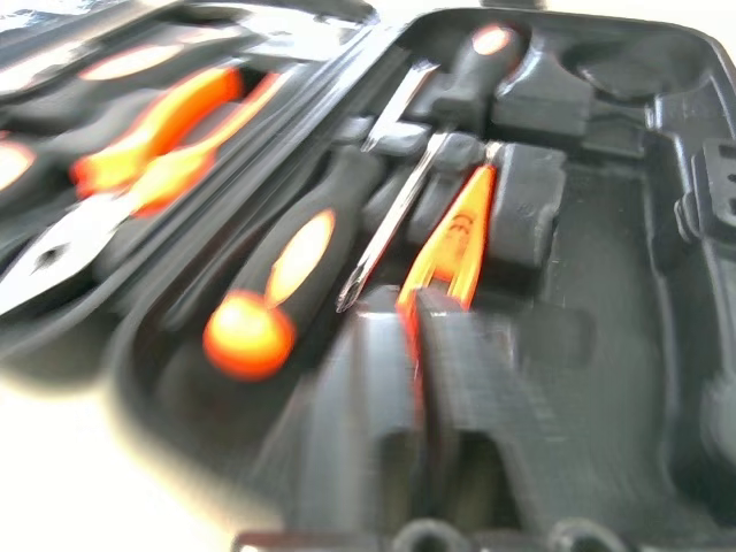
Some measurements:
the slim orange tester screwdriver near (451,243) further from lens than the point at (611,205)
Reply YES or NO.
NO
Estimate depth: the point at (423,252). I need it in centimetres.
Maybe 13.6 cm.
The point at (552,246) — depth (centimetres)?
The point at (552,246) sits about 14.9 cm away.
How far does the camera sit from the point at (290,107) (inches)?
The camera is 7.2 in from the point at (290,107).
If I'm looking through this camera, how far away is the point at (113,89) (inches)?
Looks like 8.0 in.
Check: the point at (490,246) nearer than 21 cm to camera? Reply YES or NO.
YES
